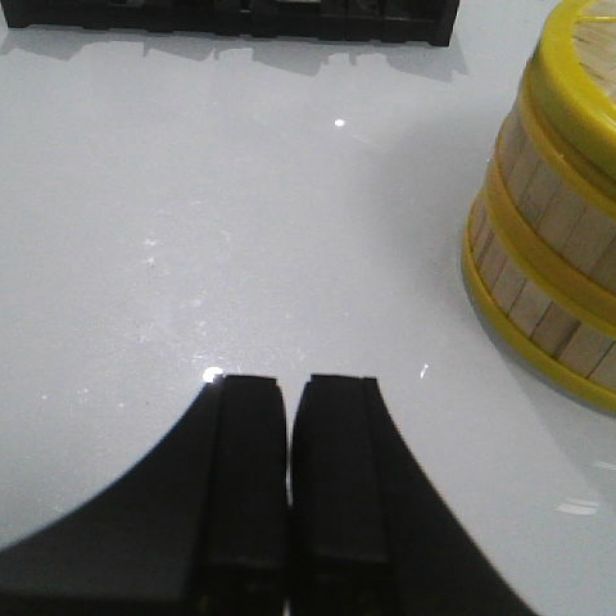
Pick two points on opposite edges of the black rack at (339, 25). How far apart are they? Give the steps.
Actual size ≈ 39.9 cm
Edge pixels: (8, 23), (453, 23)
Apparent size = 453 - 8 = 445 px
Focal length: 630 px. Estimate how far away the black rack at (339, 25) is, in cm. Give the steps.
Distance = focal length · actual size / apparent size = 630 · 39.9 / 445 = 56.5 cm
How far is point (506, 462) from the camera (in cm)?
32.8
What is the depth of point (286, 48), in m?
0.576
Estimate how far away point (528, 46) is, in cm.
59.7
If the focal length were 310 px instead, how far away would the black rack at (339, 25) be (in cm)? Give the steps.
Distance = focal length · actual size / apparent size = 310 · 39.9 / 445 = 27.8 cm
